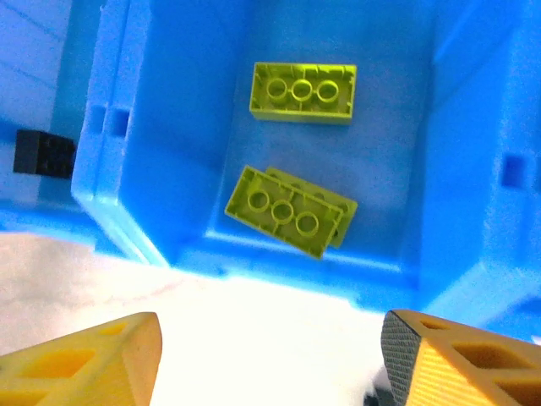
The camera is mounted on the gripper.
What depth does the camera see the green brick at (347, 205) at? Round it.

8 inches.

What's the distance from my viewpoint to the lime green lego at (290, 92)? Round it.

8 inches.

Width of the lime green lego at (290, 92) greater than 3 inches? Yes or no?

No.

